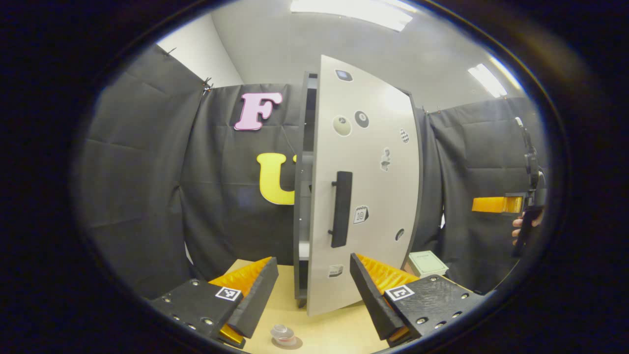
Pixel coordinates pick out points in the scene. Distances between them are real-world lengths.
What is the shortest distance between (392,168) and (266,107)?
0.917m

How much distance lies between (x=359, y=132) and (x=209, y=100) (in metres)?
1.151

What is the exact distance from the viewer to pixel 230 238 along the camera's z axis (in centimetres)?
79.1

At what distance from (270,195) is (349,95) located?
0.699 meters

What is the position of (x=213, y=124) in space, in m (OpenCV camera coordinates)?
(-0.663, -0.413, 0.824)

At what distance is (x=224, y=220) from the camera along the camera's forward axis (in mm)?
788

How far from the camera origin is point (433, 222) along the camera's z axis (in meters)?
0.977

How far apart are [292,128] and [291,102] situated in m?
0.239

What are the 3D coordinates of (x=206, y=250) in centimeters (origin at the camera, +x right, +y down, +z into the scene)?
(-68.8, 52.0, 73.4)

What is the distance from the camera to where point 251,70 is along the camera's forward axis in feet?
6.346

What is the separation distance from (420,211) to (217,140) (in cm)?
154.0

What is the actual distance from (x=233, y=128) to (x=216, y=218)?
0.633 metres

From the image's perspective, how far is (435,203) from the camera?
99.5 centimetres

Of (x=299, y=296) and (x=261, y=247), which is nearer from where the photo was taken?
(x=299, y=296)

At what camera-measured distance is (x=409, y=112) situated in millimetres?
399

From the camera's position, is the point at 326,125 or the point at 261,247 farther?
the point at 261,247

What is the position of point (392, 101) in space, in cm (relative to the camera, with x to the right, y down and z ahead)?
(23.0, -25.8, 35.8)

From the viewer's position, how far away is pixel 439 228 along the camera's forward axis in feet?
3.190

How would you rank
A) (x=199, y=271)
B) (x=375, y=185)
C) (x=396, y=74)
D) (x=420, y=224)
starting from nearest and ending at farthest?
(x=375, y=185) < (x=199, y=271) < (x=420, y=224) < (x=396, y=74)

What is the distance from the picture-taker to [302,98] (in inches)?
15.38

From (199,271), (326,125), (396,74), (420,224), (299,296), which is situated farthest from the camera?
(396,74)

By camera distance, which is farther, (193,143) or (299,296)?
(193,143)

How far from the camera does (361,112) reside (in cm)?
30.2
